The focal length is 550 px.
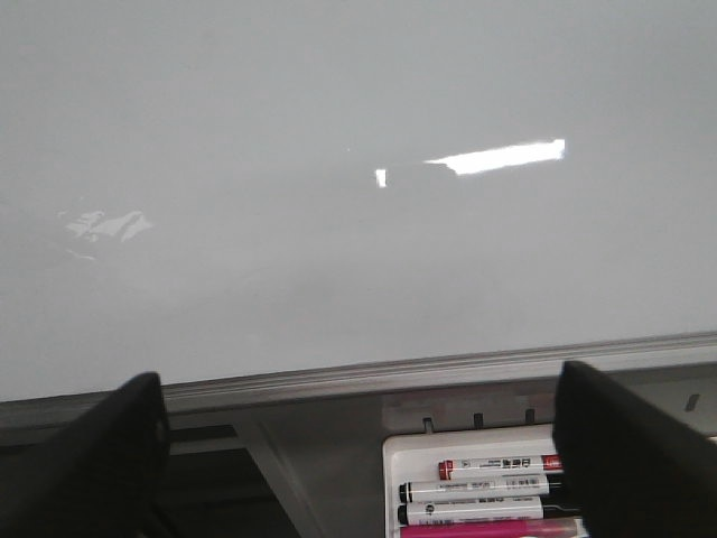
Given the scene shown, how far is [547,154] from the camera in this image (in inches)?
11.91

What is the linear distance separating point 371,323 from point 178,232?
12.9 cm

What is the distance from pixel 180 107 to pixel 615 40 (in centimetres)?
24.0

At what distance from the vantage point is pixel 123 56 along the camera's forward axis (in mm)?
318

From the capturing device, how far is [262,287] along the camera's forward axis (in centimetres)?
33.4

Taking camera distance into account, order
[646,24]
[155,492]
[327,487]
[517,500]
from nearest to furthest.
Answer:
[155,492] → [646,24] → [517,500] → [327,487]

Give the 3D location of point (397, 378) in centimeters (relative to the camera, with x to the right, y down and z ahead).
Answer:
(2.1, 7.3, 33.2)

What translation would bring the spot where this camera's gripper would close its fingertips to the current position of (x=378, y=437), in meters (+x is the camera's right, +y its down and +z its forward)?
(0.012, 0.116, 0.335)

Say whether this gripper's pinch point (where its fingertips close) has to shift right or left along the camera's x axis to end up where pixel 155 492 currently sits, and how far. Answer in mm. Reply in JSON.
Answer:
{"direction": "left", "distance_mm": 37}

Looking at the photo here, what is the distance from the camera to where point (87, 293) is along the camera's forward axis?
34.8 centimetres

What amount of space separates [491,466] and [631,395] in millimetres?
364

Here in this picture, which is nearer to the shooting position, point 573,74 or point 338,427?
point 573,74

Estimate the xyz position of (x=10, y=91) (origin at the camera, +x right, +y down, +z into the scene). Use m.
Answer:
(-0.210, -0.099, 0.330)

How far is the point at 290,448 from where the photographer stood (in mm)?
454

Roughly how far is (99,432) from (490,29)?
0.276 metres

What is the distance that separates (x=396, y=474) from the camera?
0.436m

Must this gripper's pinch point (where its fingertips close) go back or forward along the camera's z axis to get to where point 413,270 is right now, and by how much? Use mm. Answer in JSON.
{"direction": "forward", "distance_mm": 205}

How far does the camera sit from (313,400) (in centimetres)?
33.9

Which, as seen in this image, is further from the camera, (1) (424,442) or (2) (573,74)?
(1) (424,442)

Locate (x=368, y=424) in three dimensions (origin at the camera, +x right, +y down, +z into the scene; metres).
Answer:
(0.004, 0.133, 0.438)

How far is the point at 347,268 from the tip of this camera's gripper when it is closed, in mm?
211

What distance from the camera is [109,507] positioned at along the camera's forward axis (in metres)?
0.079

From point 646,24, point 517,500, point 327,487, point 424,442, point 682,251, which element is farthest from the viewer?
point 327,487

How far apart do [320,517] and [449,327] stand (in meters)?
0.312

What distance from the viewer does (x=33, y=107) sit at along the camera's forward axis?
0.330 metres

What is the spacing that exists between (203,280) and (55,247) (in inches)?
3.78

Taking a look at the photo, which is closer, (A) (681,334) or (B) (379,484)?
(A) (681,334)
